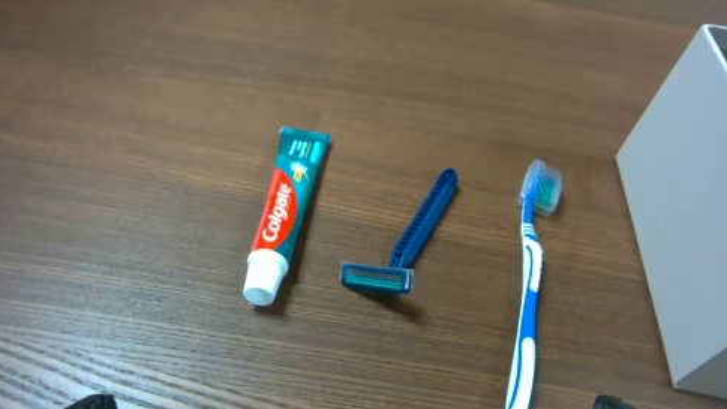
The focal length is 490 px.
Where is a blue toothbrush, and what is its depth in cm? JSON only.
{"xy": [540, 195], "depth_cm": 31.2}
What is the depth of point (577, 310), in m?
0.269
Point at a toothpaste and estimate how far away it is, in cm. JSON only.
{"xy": [303, 146], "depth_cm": 32.2}
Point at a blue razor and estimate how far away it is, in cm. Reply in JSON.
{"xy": [390, 280], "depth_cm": 25.6}
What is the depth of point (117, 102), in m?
0.352
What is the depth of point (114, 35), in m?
0.412
